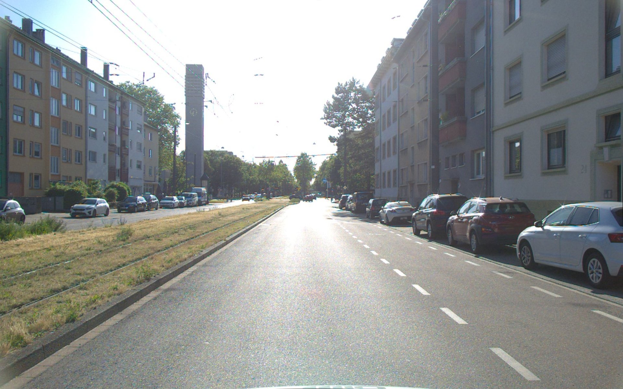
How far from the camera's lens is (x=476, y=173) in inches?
1114

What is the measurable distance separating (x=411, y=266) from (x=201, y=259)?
16.6 feet

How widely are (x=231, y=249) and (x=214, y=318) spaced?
9.29 meters

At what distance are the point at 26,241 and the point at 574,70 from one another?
1869 centimetres

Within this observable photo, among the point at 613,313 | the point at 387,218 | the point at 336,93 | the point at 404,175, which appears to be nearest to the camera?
the point at 613,313

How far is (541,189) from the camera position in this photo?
795 inches

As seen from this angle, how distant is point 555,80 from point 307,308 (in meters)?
15.7

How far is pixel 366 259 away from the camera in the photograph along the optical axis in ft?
45.9

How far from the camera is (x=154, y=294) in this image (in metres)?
8.58

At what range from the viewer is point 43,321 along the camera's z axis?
6.37 m

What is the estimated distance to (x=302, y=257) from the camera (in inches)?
569

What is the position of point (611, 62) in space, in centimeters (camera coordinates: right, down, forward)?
(906, -379, 1609)

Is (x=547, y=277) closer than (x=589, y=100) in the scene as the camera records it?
Yes

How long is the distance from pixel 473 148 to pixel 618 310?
20.9 m

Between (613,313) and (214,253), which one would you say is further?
(214,253)

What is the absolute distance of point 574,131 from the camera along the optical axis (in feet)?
58.2

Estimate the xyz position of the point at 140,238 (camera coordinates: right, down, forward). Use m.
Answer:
(-5.96, 1.52, 17.70)

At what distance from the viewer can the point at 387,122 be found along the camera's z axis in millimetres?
56877

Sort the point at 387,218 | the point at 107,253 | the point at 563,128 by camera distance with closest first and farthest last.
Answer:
the point at 107,253 < the point at 563,128 < the point at 387,218

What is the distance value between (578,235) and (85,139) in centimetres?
6166

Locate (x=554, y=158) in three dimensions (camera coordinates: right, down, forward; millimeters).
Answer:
(8987, -1200, 19820)

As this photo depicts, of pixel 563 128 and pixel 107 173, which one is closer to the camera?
pixel 563 128

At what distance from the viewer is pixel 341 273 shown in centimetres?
1131
